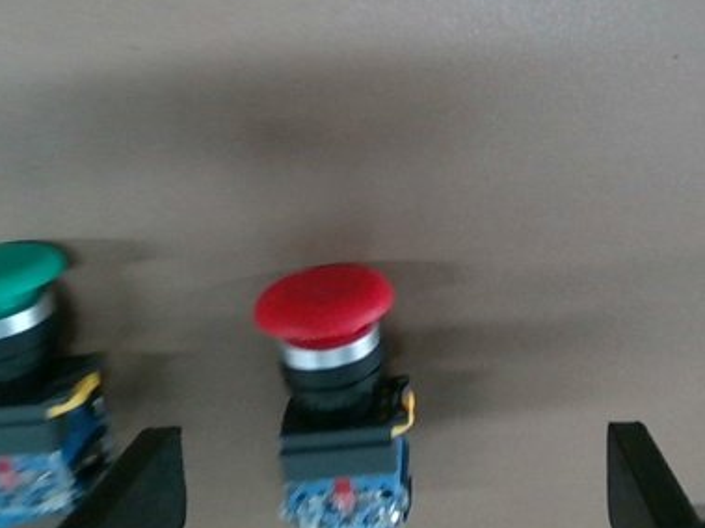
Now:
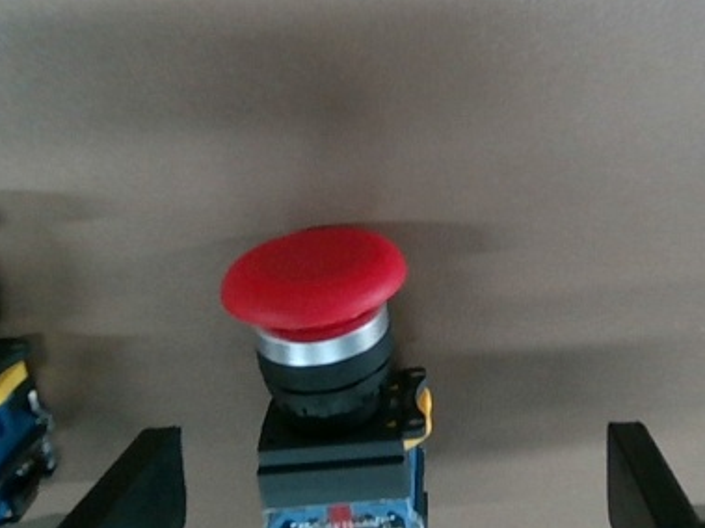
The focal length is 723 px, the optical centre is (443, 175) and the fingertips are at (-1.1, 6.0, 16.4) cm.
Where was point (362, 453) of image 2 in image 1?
[360, 438]
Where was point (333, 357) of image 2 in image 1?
[338, 362]
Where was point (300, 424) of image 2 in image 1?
[312, 416]
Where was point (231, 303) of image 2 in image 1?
[259, 323]
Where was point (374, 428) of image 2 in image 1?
[369, 419]
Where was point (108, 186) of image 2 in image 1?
[165, 235]
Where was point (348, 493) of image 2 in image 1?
[350, 469]
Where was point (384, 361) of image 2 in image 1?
[376, 366]
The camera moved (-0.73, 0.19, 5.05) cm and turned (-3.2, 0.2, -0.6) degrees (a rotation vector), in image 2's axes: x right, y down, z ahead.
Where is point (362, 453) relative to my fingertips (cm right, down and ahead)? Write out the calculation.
In image 1: (360, 438)
Lens distortion: small
Corrected for the turn = (360, 438) rotated by (3.2, -0.2, 0.6) degrees = (356, 392)
Disparity in y = 392 - 453 = -61 px
Pixels from centre = 392 - 175 = 217 px
Depth = (focal length · move down - pixels from centre · move ahead) / disparity = (723 · 0.19 - 217 · 5.05) / (-61) = (137.37 - 1095.85) / (-61) = -958.48 / (-61) = 15.7 cm
Right of the camera = (x - centre x) · depth / focal length = (362 - 443) · 15.7 / 723 = -1.8 cm
Down from the camera = (y - centre y) · depth / focal length = (453 - 175) · 15.7 / 723 = 6.0 cm
Offset = (right, down, depth) - fingertips = (-1.8, 6.0, 15.7) - (-1.1, 6.0, 16.4) = (-0.7, 0.0, -0.7) cm
Between the fingers? yes
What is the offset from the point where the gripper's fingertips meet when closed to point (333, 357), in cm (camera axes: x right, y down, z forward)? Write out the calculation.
In image 1: (338, 362)
Lens distortion: small
Corrected for the turn = (338, 362) rotated by (3.2, -0.2, 0.6) degrees = (335, 318)
Disparity in y = 318 - 357 = -39 px
Pixels from centre = 318 - 175 = 143 px
Depth = (focal length · move down - pixels from centre · move ahead) / disparity = (723 · 0.19 - 143 · 5.05) / (-39) = (137.37 - 722.15) / (-39) = -584.78 / (-39) = 15.0 cm
Right of the camera = (x - centre x) · depth / focal length = (333 - 443) · 15.0 / 723 = -2.3 cm
Down from the camera = (y - centre y) · depth / focal length = (357 - 175) · 15.0 / 723 = 3.8 cm
Offset = (right, down, depth) - fingertips = (-2.3, 3.8, 15.0) - (-1.1, 6.0, 16.4) = (-1.2, -2.2, -1.4) cm
Between the fingers? no
